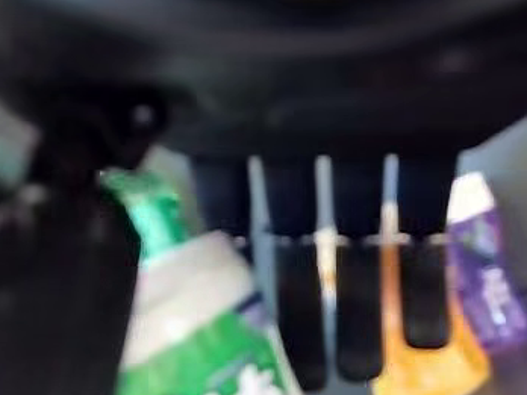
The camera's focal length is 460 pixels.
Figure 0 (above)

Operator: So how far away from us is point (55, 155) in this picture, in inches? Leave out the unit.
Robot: 2.7
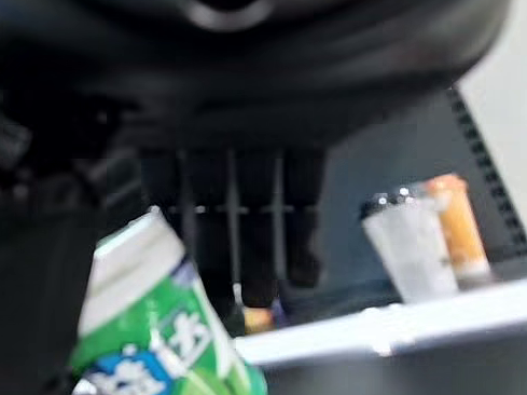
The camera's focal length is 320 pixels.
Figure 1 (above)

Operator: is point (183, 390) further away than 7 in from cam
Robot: no
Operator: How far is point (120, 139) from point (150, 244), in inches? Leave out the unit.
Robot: 1.1
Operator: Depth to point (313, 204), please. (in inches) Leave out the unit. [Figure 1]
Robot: 5.1
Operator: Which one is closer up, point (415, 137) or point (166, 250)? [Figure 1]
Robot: point (166, 250)
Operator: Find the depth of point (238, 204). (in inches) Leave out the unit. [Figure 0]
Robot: 4.9
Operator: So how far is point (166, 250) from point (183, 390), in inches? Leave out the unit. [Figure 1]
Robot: 1.7
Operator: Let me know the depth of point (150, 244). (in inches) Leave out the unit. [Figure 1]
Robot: 3.3
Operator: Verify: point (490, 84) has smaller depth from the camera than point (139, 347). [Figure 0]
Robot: yes
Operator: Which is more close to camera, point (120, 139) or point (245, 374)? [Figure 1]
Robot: point (120, 139)
